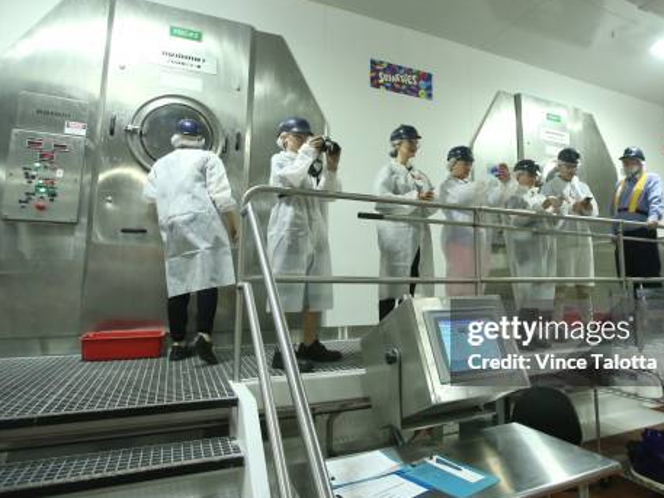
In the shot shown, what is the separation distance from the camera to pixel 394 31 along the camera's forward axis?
3.49 m

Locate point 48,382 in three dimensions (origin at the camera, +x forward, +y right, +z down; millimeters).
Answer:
(1749, -1159, 552)

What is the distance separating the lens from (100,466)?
1264 mm

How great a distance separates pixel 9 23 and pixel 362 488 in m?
3.21

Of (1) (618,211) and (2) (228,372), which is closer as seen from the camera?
(2) (228,372)

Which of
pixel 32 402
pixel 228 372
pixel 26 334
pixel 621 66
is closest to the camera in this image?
pixel 32 402

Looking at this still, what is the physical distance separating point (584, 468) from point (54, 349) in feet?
9.00

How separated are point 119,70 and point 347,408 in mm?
2523

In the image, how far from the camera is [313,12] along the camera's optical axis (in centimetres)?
322

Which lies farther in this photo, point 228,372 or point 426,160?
point 426,160

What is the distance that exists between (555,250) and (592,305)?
52 centimetres

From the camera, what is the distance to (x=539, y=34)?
3505 millimetres

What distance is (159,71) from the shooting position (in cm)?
273

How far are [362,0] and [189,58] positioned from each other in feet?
4.96

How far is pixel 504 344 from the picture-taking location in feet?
4.66

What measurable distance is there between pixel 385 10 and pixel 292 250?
8.16ft

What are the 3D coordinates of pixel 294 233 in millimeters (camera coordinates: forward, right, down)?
(2142, -194, -87)

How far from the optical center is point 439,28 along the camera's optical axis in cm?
352

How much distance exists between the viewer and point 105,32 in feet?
8.72

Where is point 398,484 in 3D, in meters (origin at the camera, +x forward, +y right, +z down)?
(1.19, 0.21, 0.72)

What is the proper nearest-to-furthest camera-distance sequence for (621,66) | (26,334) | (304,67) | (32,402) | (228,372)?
(32,402) → (228,372) → (26,334) → (304,67) → (621,66)

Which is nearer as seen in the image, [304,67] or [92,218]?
[92,218]

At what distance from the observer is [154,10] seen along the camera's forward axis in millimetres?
2750
